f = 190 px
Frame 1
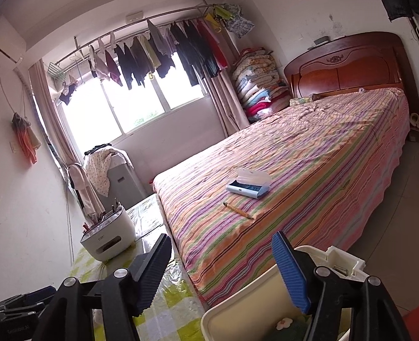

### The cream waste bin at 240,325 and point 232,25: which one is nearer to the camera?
the cream waste bin at 240,325

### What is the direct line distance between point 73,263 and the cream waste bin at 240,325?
about 2.9 ft

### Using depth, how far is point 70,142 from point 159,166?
about 4.8 ft

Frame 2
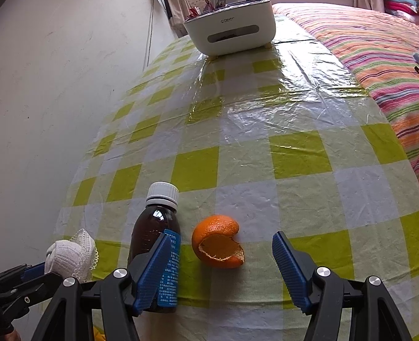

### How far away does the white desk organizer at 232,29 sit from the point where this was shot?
about 1.1 ft

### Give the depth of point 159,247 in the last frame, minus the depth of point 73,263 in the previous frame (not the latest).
-1.9 ft

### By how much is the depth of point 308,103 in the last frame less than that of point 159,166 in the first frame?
8.6 ft

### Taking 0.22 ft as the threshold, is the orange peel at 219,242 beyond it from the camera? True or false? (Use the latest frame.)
true

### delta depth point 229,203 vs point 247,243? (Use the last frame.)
about 0.1 ft

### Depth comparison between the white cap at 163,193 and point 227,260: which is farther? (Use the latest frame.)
the white cap at 163,193

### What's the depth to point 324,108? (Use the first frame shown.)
about 4.1 ft

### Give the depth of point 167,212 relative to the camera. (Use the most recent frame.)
about 0.5 ft

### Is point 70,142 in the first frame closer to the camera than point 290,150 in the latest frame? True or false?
false

